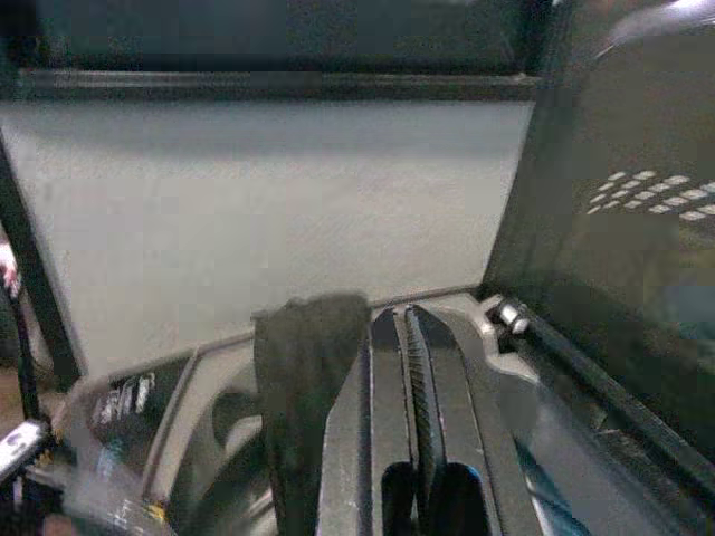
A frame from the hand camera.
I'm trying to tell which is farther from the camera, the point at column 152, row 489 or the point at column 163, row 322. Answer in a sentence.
My answer is the point at column 163, row 322.
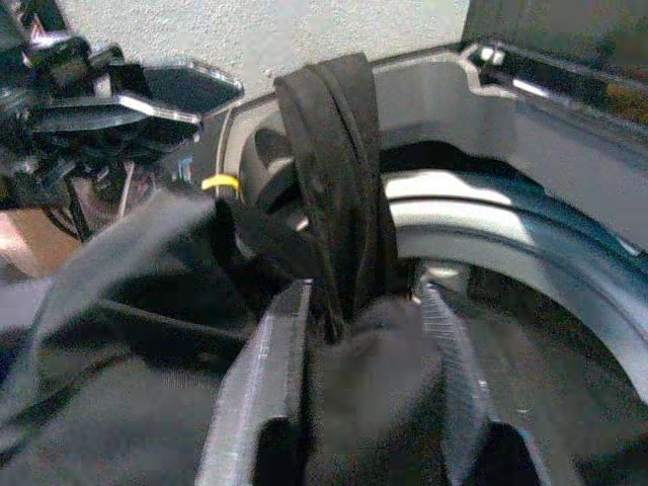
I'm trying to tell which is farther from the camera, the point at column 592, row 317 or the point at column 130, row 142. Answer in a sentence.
My answer is the point at column 592, row 317.
